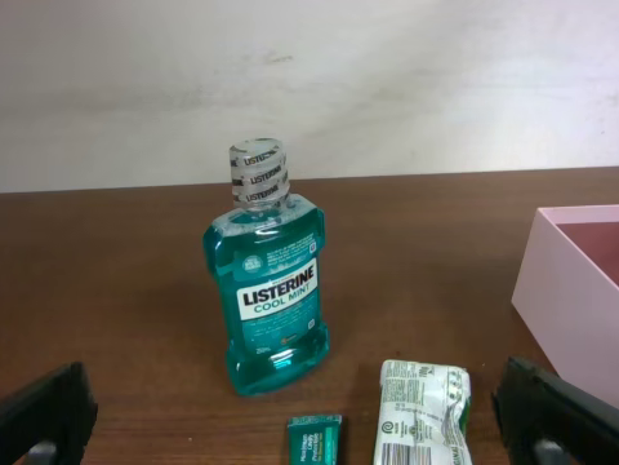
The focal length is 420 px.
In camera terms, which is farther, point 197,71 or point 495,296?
point 197,71

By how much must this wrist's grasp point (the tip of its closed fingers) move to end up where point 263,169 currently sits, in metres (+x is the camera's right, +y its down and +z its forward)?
(-0.021, -0.068, 0.131)

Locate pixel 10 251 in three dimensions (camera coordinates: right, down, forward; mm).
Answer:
(-351, 22, 478)

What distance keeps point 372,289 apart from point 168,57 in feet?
1.297

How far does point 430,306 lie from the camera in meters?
0.370

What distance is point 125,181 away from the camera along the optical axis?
0.622 meters

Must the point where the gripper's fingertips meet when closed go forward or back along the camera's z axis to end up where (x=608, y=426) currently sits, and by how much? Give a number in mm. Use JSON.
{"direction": "back", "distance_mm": 30}

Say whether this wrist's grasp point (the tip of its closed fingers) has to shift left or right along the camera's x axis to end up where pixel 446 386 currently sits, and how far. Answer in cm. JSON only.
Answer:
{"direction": "right", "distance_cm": 8.8}

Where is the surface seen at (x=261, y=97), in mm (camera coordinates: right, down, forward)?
(-66, -182, 564)

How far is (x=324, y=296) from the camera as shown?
1.277 ft

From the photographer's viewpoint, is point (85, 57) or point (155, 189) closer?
point (85, 57)

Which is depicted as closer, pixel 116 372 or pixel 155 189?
pixel 116 372

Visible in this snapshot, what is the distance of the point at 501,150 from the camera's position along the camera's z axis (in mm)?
608

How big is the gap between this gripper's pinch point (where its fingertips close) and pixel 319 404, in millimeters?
210

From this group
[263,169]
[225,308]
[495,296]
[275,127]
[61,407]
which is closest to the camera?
[61,407]

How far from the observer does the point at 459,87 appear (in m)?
0.562

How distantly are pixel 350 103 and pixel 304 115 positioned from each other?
0.063m

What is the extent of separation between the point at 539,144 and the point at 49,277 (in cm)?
65.0

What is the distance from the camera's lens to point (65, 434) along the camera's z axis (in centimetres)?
8.2

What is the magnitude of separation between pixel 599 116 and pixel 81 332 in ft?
2.253

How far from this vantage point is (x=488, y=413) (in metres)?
0.277

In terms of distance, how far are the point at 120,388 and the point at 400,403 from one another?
0.663 feet

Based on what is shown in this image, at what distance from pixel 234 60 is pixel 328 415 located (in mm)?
445

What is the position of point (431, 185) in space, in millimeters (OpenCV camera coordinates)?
(170, -66, 591)

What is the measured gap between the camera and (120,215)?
0.549 metres

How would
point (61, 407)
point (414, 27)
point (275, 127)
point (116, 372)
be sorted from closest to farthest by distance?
point (61, 407)
point (116, 372)
point (414, 27)
point (275, 127)

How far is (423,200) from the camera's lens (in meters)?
0.548
